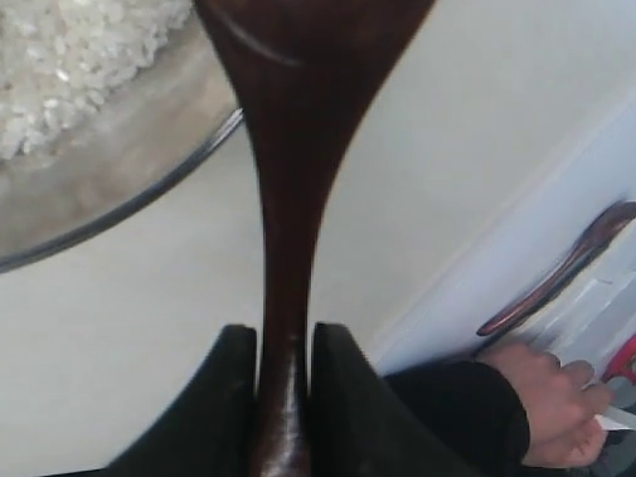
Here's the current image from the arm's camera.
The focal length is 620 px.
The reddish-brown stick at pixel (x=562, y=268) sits 56.9 centimeters from the camera.
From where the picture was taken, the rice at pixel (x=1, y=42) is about 11.9 centimeters away.
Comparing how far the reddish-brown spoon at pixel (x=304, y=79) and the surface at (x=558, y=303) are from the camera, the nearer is the reddish-brown spoon at pixel (x=304, y=79).
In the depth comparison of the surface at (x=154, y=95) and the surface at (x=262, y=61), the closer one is the surface at (x=262, y=61).
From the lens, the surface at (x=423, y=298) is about 46.1 centimeters away.
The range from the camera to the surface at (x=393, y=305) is 43.9 centimeters.
